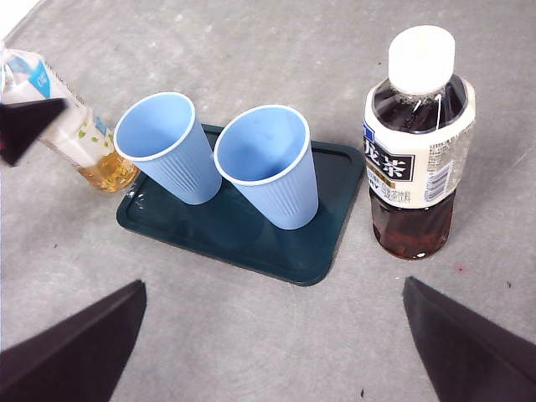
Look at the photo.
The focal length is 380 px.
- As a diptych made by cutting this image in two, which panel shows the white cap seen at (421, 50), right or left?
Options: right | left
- right
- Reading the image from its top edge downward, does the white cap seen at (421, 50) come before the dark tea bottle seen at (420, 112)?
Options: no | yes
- yes
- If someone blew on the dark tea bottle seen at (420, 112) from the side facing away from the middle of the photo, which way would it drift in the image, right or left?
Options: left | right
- left
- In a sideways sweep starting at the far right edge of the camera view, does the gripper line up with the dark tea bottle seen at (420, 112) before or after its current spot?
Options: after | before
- before
